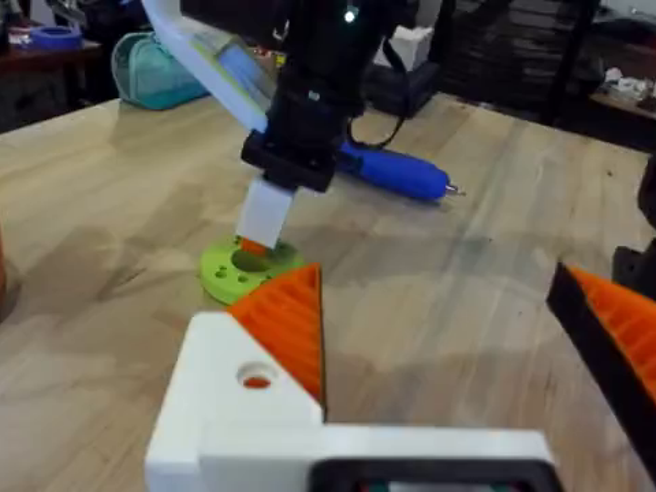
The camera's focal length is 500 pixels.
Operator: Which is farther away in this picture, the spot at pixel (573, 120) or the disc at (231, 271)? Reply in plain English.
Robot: The spot at pixel (573, 120) is more distant.
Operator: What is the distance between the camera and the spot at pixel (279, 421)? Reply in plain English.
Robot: The camera is 9.6 centimetres from the spot at pixel (279, 421).
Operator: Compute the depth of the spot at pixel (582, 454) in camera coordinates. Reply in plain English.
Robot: Close to 34.1 centimetres.
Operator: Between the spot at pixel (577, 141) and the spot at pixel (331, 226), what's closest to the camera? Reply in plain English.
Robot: The nearer one is the spot at pixel (331, 226).
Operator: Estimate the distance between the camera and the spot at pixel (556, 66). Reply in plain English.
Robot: 210.5 centimetres.
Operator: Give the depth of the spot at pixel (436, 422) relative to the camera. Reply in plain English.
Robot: Close to 34.7 centimetres.
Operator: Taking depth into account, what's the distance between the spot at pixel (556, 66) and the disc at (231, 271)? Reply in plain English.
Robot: Approximately 212.5 centimetres.
